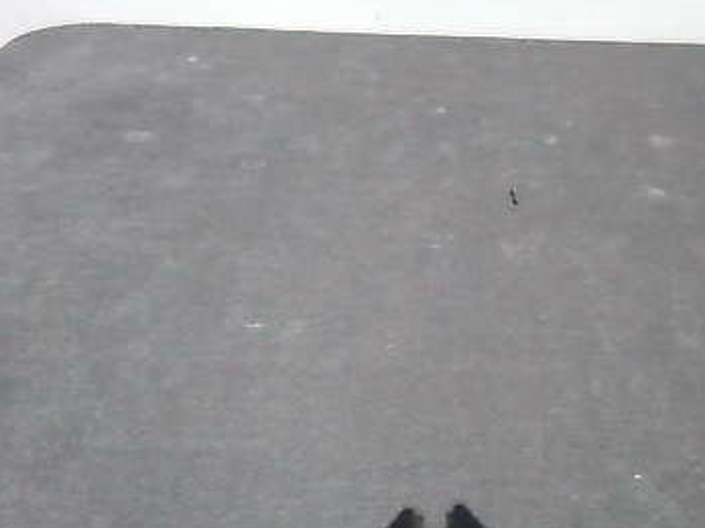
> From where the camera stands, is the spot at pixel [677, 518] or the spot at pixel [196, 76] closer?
The spot at pixel [677, 518]
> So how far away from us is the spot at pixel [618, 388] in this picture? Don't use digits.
Thirty-three centimetres
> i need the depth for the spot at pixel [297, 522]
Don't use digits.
Twenty-eight centimetres
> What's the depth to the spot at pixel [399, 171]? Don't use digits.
Fifty centimetres
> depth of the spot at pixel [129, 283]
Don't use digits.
Forty-one centimetres
